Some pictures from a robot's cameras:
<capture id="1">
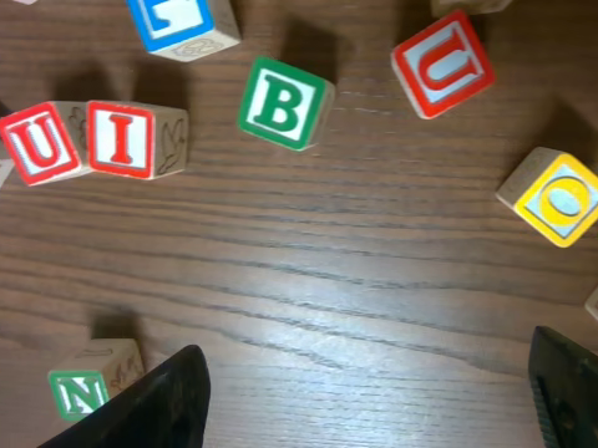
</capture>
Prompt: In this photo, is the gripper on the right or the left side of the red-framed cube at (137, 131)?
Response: right

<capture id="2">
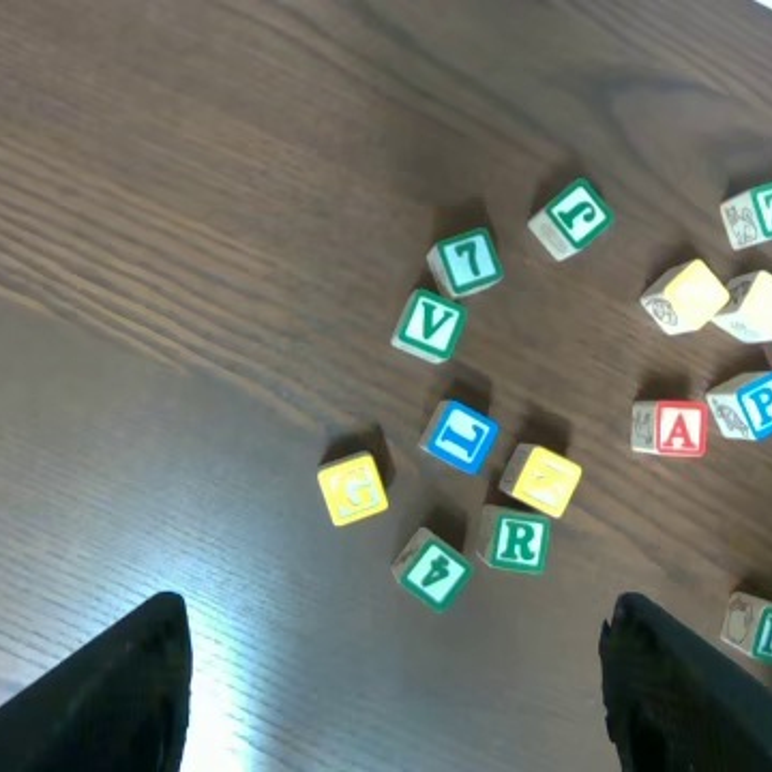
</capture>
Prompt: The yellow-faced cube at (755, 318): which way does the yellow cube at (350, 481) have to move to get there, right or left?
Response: right

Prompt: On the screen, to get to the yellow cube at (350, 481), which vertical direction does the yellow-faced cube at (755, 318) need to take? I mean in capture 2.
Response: down

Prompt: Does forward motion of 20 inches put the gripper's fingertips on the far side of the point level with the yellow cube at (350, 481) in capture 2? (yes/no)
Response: yes

